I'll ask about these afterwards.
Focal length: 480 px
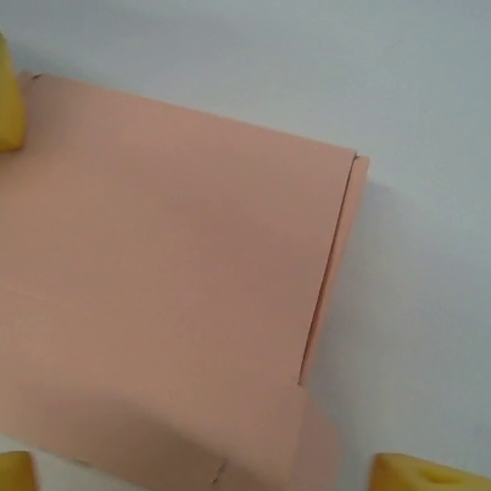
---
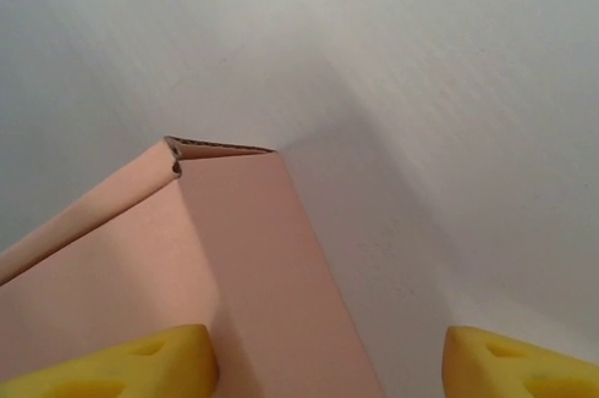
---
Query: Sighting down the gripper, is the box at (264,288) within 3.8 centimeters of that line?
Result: Yes
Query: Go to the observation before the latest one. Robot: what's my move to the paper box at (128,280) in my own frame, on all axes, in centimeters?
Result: 2.5 centimeters left, 1.0 centimeters up and 6.8 centimeters forward.
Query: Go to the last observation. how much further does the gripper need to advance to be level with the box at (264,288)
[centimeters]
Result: It's 0.7 centimeters.
